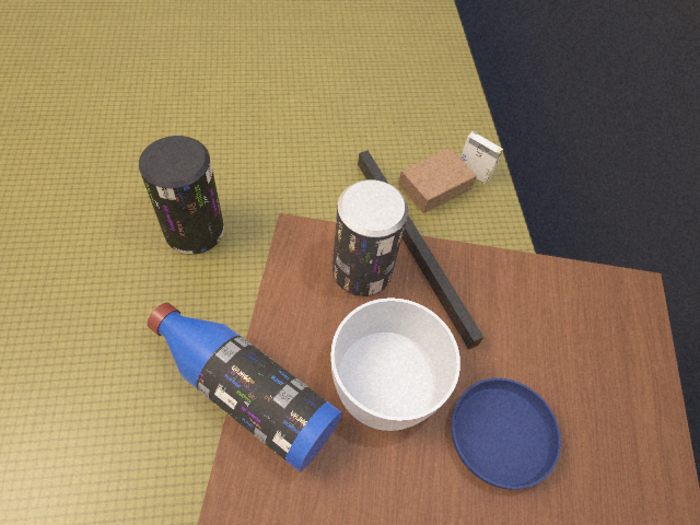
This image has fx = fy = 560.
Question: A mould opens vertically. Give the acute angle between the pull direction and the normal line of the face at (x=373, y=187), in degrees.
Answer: approximately 1 deg

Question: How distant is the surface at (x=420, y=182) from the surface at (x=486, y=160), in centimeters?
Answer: approximately 8.6cm

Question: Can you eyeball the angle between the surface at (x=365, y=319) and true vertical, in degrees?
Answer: approximately 6 deg

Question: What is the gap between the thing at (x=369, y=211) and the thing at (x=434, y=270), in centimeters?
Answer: approximately 2.9cm

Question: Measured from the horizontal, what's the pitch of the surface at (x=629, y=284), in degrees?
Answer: approximately 0 deg

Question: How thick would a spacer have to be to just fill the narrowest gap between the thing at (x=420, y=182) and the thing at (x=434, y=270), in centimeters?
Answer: approximately 2.1cm

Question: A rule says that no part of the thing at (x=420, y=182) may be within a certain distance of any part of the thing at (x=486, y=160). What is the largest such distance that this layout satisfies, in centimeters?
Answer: approximately 0.8cm

